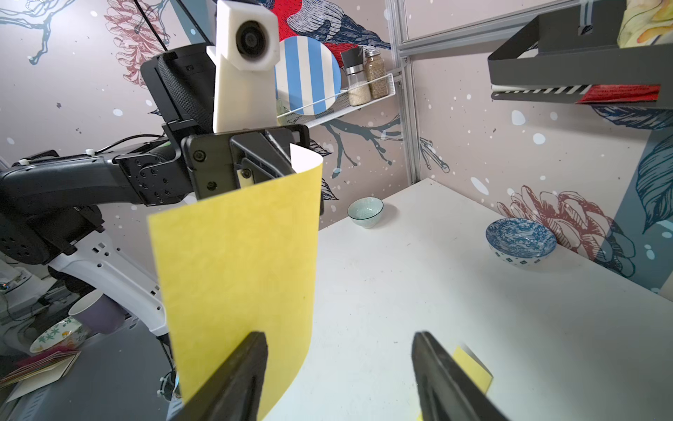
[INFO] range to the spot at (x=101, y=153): 27.5 centimeters
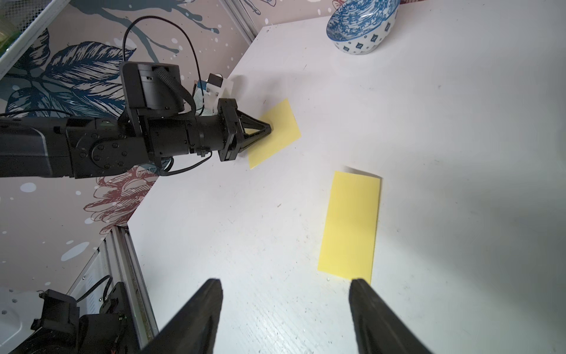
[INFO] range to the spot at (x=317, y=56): 43.7 centimeters
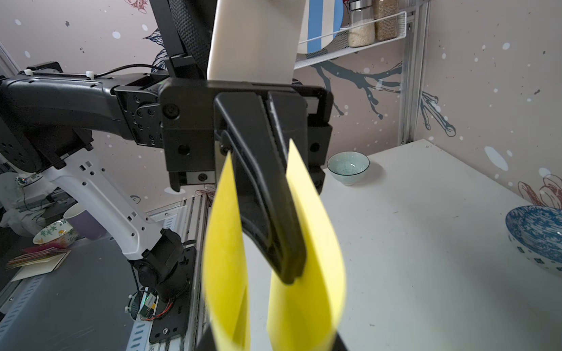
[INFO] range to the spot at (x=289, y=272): 7.6 centimeters
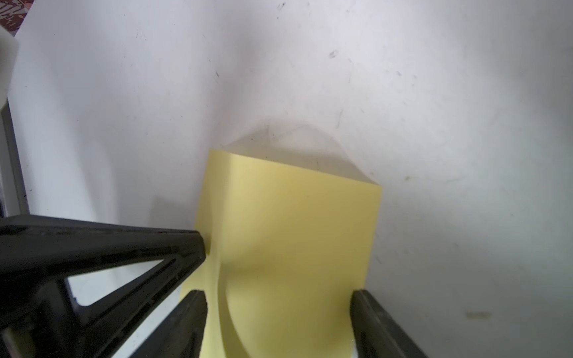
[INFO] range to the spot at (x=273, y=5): 11.6 centimeters
